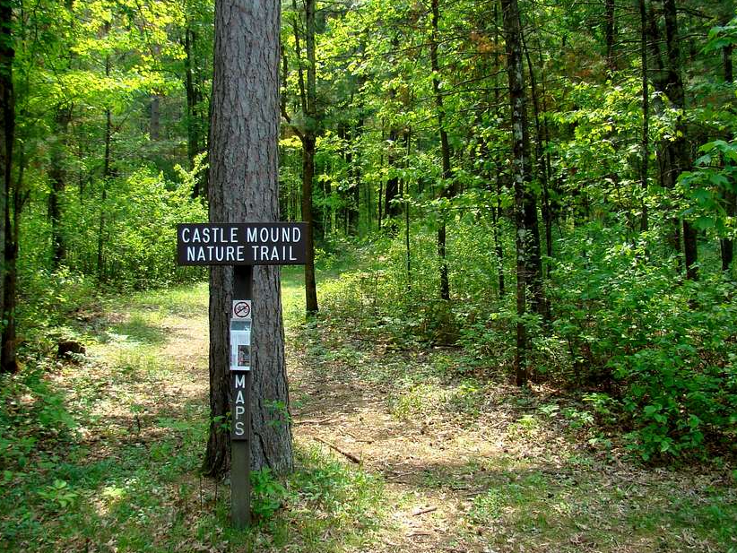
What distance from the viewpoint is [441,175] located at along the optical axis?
1275 centimetres

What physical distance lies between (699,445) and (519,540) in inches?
103

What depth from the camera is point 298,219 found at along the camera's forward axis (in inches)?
1366

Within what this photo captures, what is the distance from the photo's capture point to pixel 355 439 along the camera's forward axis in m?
6.76

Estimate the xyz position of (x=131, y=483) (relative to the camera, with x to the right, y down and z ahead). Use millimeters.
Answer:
(-2162, 1888, 5125)

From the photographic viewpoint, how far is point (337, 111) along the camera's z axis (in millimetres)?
14249

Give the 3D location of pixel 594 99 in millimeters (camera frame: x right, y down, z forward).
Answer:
(4167, -3252, 10589)

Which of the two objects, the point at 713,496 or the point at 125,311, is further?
the point at 125,311

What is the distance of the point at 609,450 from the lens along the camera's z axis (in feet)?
20.3

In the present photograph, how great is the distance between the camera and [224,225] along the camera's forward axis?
162 inches

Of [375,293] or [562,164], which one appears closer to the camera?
[562,164]

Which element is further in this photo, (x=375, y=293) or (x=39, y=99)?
(x=375, y=293)

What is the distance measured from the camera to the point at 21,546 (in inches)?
161

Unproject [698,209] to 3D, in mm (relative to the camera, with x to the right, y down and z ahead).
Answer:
(3291, -669, 5731)

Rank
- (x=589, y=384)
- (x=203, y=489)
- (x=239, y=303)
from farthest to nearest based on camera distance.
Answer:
(x=589, y=384) > (x=203, y=489) > (x=239, y=303)

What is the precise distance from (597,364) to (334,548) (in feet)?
16.2

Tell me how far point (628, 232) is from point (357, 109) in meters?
10.1

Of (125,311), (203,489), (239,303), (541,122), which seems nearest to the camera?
(239,303)

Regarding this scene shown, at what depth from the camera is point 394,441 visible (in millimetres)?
6746

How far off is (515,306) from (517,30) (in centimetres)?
409

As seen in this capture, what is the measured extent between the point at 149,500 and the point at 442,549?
2.50 meters

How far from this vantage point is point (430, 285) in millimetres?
12686

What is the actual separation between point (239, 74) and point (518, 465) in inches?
185
